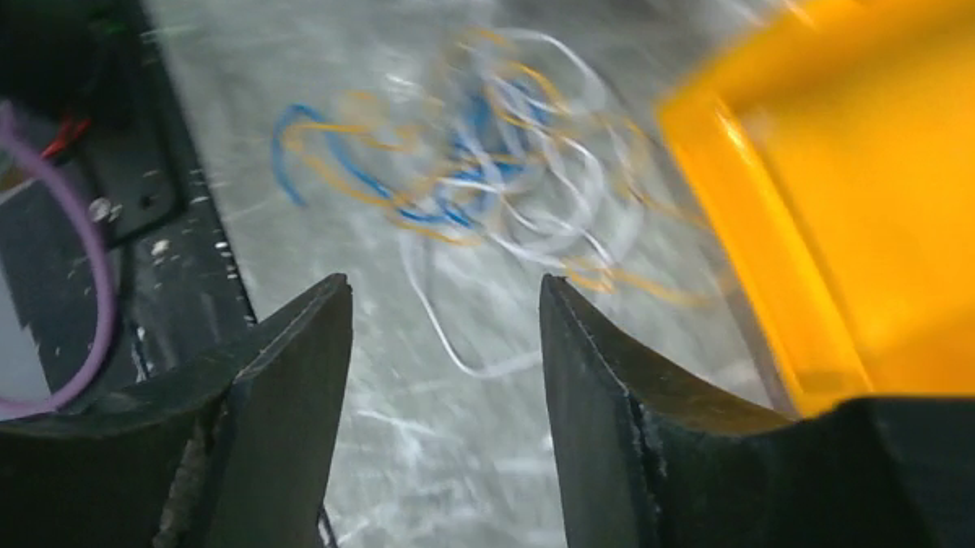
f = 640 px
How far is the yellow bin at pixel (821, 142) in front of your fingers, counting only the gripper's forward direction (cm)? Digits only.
9.0
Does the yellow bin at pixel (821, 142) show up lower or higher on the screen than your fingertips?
higher
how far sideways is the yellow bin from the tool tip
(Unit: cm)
right by 13.5
